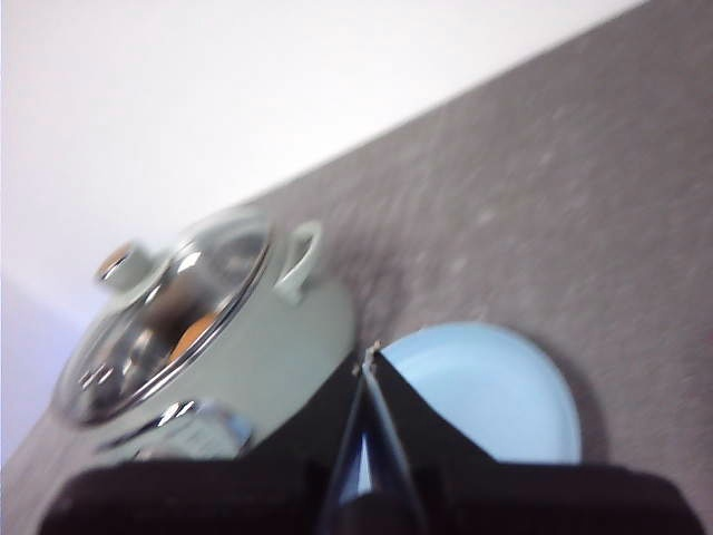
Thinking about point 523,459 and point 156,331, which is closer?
point 523,459

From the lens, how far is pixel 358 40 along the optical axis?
723mm

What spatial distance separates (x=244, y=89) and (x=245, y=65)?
4.1 centimetres

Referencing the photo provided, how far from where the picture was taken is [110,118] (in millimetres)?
889

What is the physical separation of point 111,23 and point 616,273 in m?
0.79

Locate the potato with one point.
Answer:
(196,331)

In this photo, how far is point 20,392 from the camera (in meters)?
0.90

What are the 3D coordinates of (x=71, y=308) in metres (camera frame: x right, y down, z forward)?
(-0.648, 0.093, 1.115)

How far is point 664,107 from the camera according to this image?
0.45 meters

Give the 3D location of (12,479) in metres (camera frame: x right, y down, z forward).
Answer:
(-0.498, 0.303, 0.707)

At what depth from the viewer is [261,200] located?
3.130ft

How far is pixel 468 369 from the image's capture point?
366 millimetres

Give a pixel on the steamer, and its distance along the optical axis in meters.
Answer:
[256, 344], 0.361 meters

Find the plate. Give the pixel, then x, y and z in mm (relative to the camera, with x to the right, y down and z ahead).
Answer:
(490, 389), at (85, 84, 343)

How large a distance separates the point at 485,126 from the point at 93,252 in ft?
3.01

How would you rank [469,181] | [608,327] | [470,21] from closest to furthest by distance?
1. [608,327]
2. [469,181]
3. [470,21]

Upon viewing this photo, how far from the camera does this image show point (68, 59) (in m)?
0.82

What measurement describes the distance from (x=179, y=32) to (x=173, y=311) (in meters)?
0.47

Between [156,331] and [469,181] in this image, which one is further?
[469,181]

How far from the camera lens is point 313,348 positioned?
39.4 cm
